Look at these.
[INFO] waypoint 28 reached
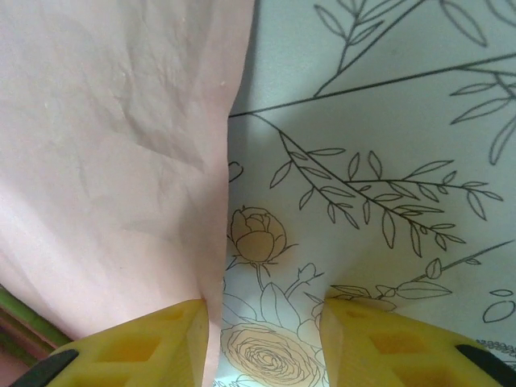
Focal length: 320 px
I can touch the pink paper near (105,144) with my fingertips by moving 4.3 cm left, 4.8 cm up and 1.3 cm forward.
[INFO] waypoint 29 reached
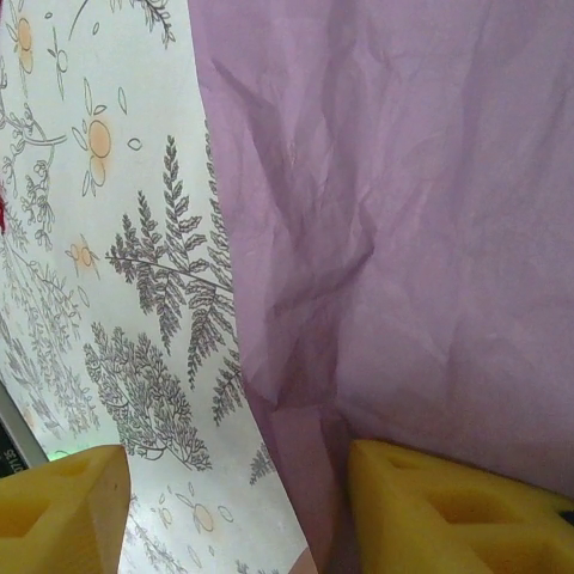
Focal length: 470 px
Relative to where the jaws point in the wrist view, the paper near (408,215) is 5.1 cm up.
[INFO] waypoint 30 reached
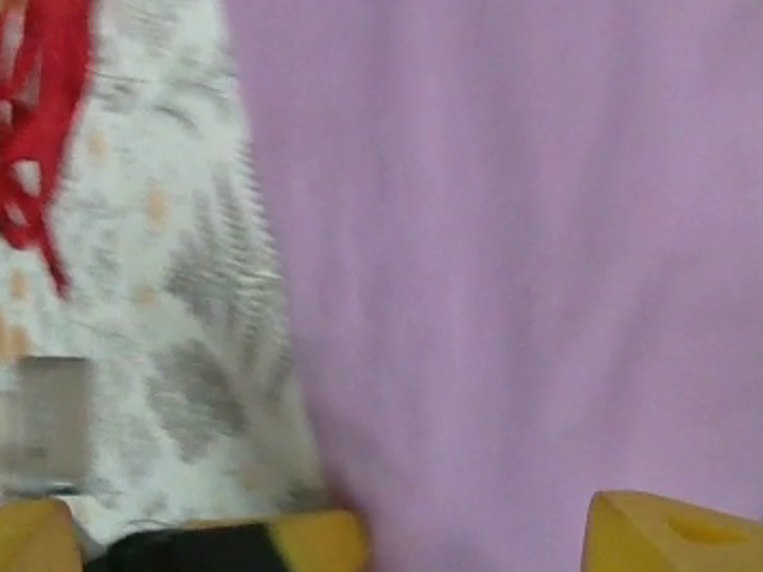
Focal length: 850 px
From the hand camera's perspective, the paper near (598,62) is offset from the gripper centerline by 1.7 cm up.
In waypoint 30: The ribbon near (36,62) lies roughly 37.4 cm from the fingertips.
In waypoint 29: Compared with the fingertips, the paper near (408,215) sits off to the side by 2.6 cm right.
